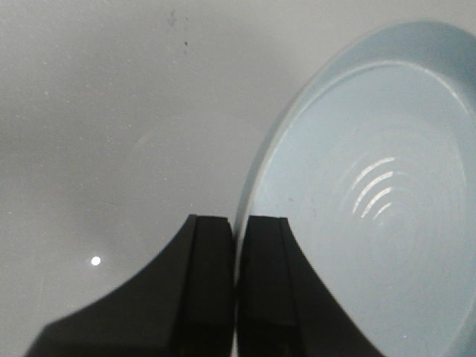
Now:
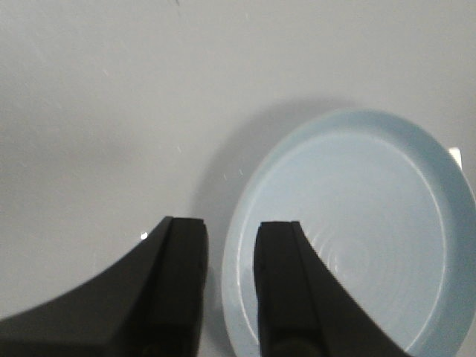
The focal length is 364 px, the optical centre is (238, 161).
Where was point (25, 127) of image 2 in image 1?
[29, 112]
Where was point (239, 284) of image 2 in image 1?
hidden
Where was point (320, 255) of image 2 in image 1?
hidden
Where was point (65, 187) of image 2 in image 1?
[59, 171]
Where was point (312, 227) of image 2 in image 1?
hidden
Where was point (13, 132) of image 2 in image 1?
[17, 115]
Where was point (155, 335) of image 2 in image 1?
on the gripper
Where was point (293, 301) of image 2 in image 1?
on the gripper
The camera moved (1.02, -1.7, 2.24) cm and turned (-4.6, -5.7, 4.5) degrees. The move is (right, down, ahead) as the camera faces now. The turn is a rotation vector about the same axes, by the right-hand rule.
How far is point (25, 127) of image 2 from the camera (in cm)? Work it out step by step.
Match in image 1: (29, 112)
Lens distortion: small
Corrected for the turn = (29, 112) rotated by (4.6, 5.7, -4.5) degrees = (68, 100)
Shift in x = 68 - 25 = 43 px
Pixels from centre = 68 - 238 = -170 px
Depth = (focal length · move right - pixels from centre · move ahead) / shift = (364 · 1.02 - (-170) · 2.24) / 43 = (371.28 - (-380.8)) / 43 = 752.08 / 43 = 17.5 cm
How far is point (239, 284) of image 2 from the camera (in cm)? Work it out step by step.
Match in image 1: hidden, so can't triangulate
Estimated depth ≈ 21.6 cm
